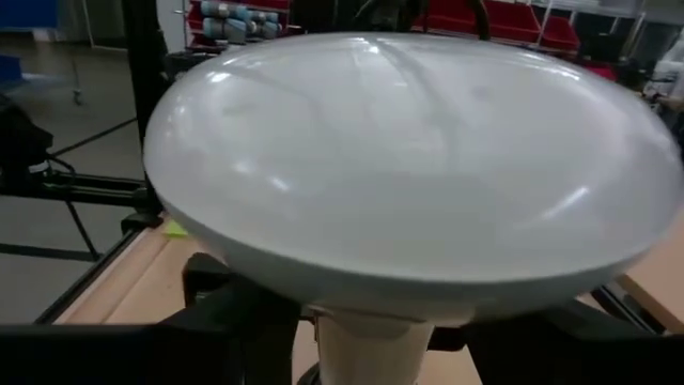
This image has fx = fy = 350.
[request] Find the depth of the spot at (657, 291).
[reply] 53.5 cm
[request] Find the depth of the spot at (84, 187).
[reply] 61.6 cm
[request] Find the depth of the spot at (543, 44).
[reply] 320.6 cm
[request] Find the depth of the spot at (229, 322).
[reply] 5.8 cm
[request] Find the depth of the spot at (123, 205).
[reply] 60.0 cm
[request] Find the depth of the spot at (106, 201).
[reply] 60.0 cm
